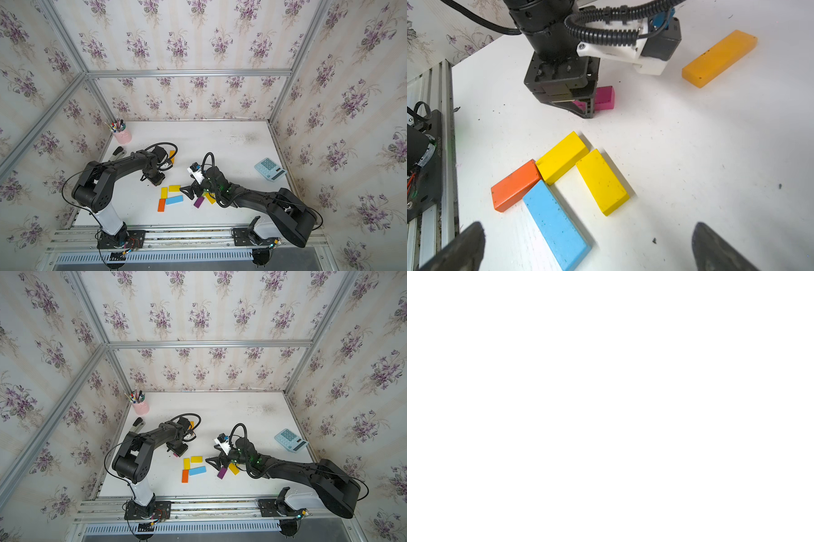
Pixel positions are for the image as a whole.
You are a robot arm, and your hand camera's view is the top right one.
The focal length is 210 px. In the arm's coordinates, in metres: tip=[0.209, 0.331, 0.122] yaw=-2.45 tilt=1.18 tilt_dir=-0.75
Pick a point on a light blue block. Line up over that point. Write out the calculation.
Light blue block: pixel (555, 226)
Going straight down, the gripper lands at: (625, 266)
Offset right in the image ≈ -0.062 m
Offset up in the image ≈ 0.030 m
Image right, in the arm's axes = (cos(yaw), sin(yaw)) = (cos(-2.45), sin(-2.45)) = (-0.770, -0.638)
Image up, in the arm's axes = (-sin(yaw), cos(yaw)) = (0.638, -0.770)
Move = offset right * image right + offset up * image up = -0.062 * (-0.770, -0.638) + 0.030 * (0.638, -0.770) = (0.067, 0.016) m
Target = tip + move = (0.209, 0.331) + (0.067, 0.016) = (0.276, 0.347) m
Length of the move = sqrt(0.067^2 + 0.016^2) = 0.069 m
Lined up before the move (within 0.02 m)? 0.069 >= 0.02, so no
